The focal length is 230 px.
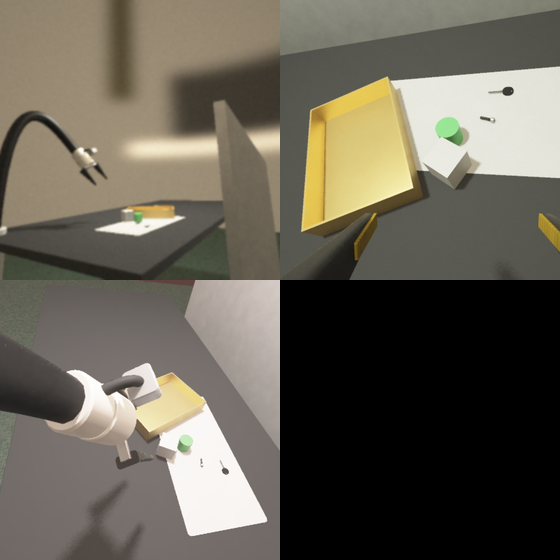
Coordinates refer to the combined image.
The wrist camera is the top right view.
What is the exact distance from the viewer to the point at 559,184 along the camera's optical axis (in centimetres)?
30.0

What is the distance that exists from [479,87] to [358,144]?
0.265 meters

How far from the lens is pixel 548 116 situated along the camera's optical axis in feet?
1.160

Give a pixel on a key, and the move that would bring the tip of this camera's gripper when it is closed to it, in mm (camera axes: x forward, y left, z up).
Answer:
[504,91], offset (269, -135, 139)

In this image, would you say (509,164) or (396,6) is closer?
(509,164)

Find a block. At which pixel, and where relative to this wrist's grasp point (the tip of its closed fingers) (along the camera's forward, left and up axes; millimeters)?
(448, 162), offset (184, -18, 17)

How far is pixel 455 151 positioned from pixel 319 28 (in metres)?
0.830

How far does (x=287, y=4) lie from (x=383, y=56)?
0.500 m

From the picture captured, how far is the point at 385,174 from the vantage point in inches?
15.93

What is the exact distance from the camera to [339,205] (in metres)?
0.405

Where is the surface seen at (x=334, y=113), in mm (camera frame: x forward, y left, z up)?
(522, 187, 59)

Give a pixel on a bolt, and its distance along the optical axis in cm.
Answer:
(488, 119), 38.4 cm

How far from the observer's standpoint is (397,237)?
0.344m

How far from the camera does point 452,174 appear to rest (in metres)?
0.317

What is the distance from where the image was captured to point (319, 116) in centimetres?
52.2

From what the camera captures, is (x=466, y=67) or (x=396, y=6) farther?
(x=396, y=6)

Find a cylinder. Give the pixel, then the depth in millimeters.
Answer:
(450,130), 362 millimeters

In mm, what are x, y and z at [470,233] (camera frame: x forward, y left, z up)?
(310, -72, -130)

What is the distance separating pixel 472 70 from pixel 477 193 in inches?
10.45

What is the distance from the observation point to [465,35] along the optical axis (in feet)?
1.753

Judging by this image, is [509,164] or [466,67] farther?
[466,67]

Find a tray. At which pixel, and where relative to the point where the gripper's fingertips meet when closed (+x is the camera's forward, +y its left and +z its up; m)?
(357, 159), offset (0.307, 0.140, 0.011)
